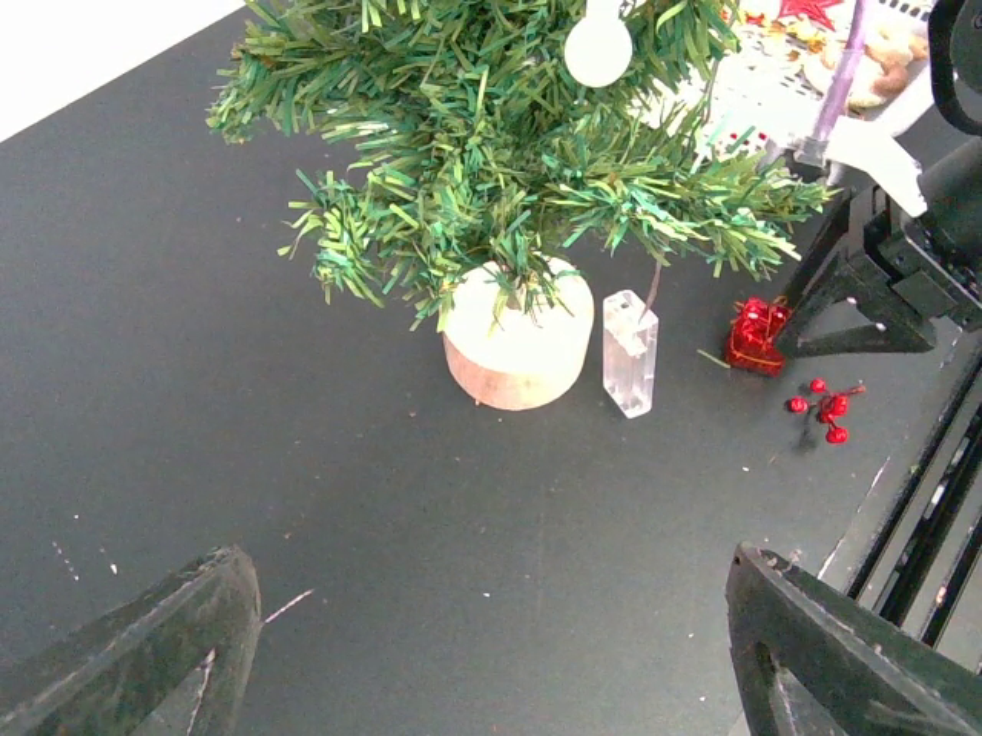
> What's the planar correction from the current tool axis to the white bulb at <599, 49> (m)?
0.02 m right / 0.08 m up
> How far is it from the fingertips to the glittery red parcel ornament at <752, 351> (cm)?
33 cm
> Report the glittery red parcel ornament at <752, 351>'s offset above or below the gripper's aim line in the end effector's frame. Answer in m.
0.08 m down
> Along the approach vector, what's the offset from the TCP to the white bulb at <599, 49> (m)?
0.08 m
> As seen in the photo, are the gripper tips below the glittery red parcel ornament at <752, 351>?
yes
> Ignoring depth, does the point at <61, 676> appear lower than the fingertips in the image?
yes
